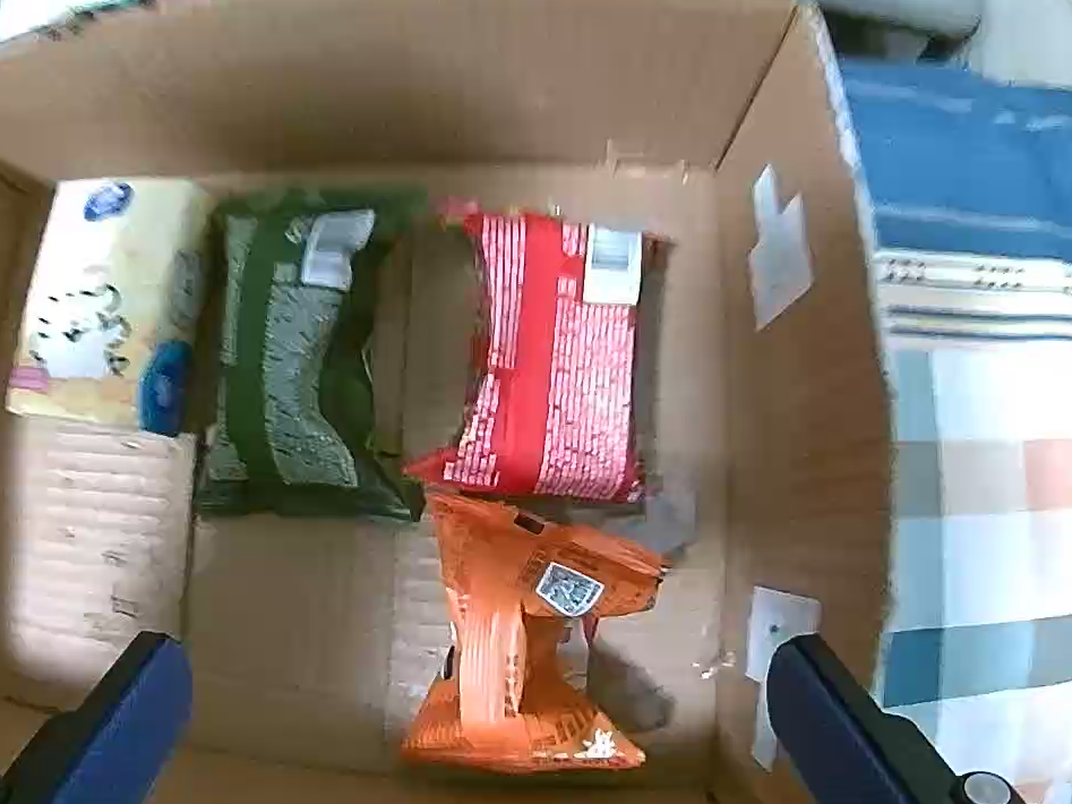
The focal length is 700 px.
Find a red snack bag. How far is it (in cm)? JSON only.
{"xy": [558, 364], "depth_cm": 22.1}
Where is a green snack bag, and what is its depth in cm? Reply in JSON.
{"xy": [303, 368], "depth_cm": 21.3}
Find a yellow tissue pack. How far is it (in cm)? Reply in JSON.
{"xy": [110, 287], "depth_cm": 21.7}
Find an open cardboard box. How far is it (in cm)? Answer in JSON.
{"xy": [803, 394], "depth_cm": 18.9}
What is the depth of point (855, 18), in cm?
68.3
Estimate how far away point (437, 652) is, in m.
0.24
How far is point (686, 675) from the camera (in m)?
0.24
